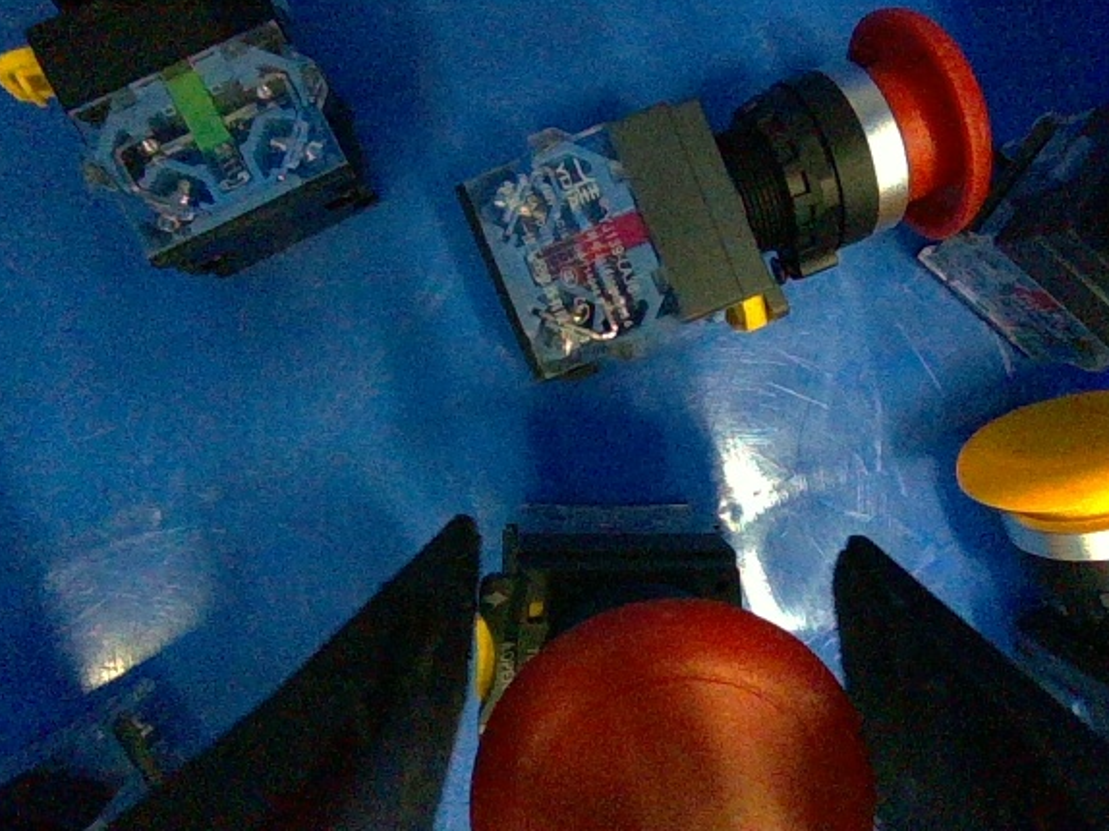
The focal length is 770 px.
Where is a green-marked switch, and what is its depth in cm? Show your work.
Position in the image: (201, 138)
Edge pixels: (176, 67), (218, 151)
Size in pixels = sqrt((218 - 176)^2 + (151 - 67)^2) = 94 px
Actual size: about 1.3 cm
Depth = focal length * actual size / size in pixels = 770 * 1.3 / 94 = 10.6 cm
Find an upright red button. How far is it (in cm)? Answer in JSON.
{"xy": [675, 723], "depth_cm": 6.6}
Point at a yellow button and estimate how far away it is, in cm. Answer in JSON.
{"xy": [1088, 464], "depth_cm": 11.7}
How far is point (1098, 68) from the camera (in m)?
0.143
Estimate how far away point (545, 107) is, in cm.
13.8
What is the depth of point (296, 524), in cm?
13.5
